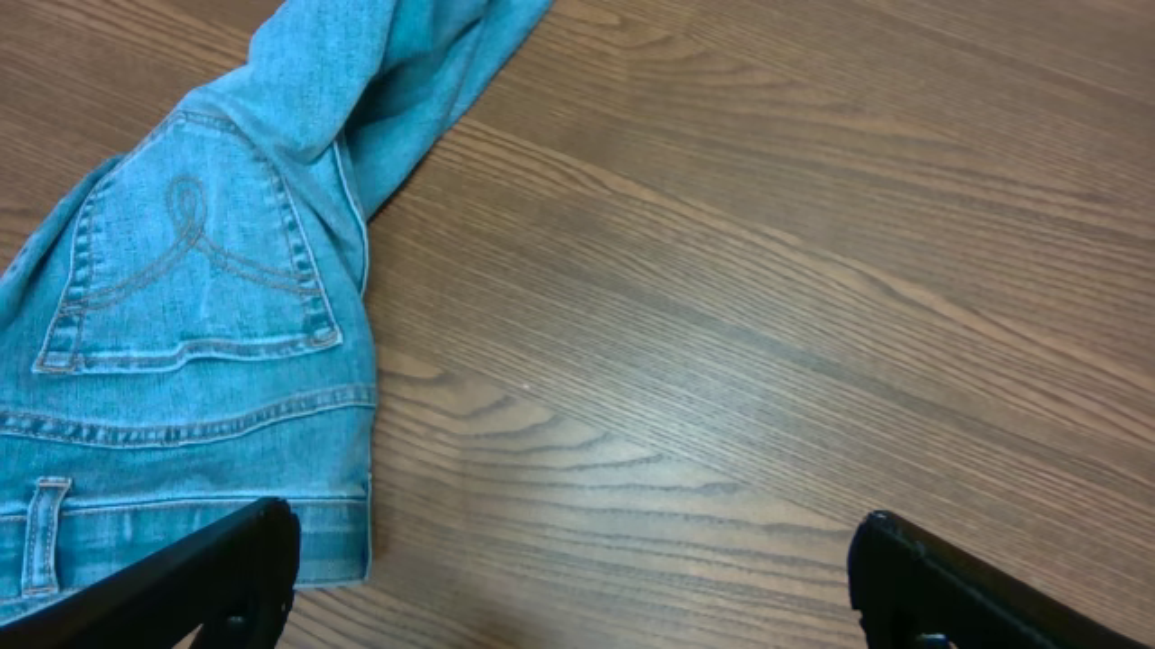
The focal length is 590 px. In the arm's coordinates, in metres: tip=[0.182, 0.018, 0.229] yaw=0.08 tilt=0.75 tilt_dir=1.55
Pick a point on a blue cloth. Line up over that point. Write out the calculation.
Blue cloth: at (190, 368)
Going straight down, the gripper lands at: (533, 508)
Gap right in the picture ≈ -0.174 m
Gap up in the picture ≈ 0.064 m
Picture right, in the arm's axes = (cos(yaw), sin(yaw)) = (cos(0.08), sin(0.08)) = (0.997, 0.080)
Picture up, in the arm's axes = (-sin(yaw), cos(yaw)) = (-0.080, 0.997)
Move = gap right × picture right + gap up × picture up = -0.174 × (0.997, 0.080) + 0.064 × (-0.080, 0.997) = (-0.179, 0.050) m
Target = tip + move = (0.182, 0.018) + (-0.179, 0.050) = (0.003, 0.068) m
Distance to move = √((-0.179)² + 0.050²) = 0.186 m
Lined up before moving (within 0.02 m)? 0.186 ≥ 0.02, so no
